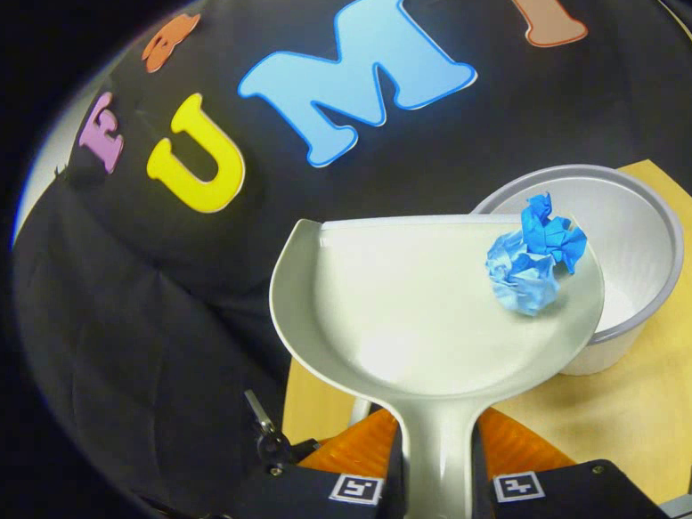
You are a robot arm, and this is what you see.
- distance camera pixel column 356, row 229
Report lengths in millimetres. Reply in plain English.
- The distance from the camera to pixel column 356, row 229 is 267 millimetres.
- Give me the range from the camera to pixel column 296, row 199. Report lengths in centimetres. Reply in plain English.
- The camera is separated from pixel column 296, row 199 by 63.5 centimetres.
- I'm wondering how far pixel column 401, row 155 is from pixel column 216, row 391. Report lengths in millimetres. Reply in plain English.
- Pixel column 401, row 155 lies at a distance from pixel column 216, row 391 of about 958 millimetres.
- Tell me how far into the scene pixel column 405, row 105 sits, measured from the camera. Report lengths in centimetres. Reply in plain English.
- From the viewpoint of this photo, pixel column 405, row 105 is 46.8 centimetres away.
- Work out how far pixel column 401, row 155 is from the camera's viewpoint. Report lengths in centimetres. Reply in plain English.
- In this image, the depth of pixel column 401, row 155 is roughly 54.1 centimetres.
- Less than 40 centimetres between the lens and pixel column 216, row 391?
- No
